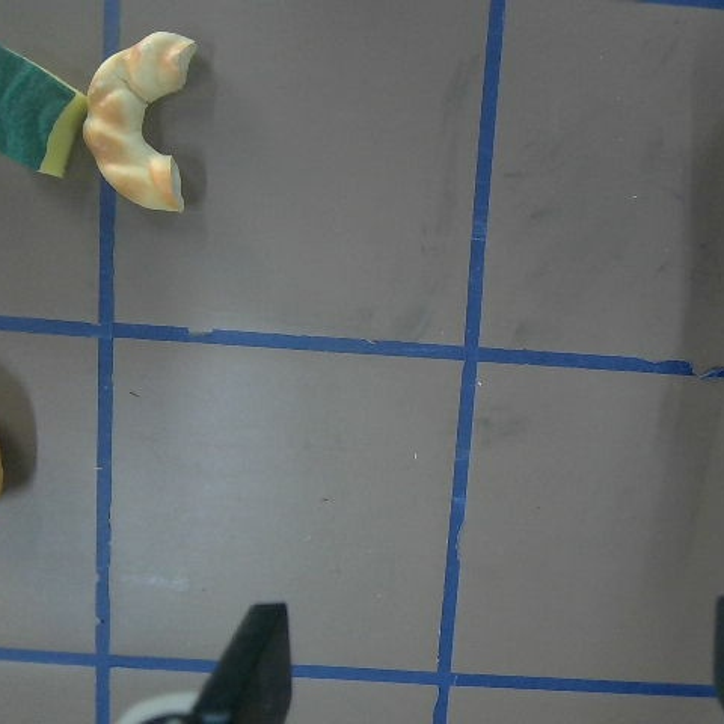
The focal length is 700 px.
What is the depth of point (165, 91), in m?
0.44
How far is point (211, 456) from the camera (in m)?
0.48
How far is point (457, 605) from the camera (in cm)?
49.8
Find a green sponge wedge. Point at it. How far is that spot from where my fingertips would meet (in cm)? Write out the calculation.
Where the fingertips would meet: pixel (498, 616), depth ≈ 16.0 cm
Green sponge wedge: pixel (29, 110), depth ≈ 41.9 cm
Ahead = object depth − fingertip depth = 41.9 − 16.0 = 25.9 cm
Right of the fingertips ≈ -26.3 cm
Down from the fingertips ≈ -21.0 cm
Straight-line distance = √(ahead² + right² + down²) = √(25.9² + (-26.3)² + (-21.0)²) = 42.5 cm
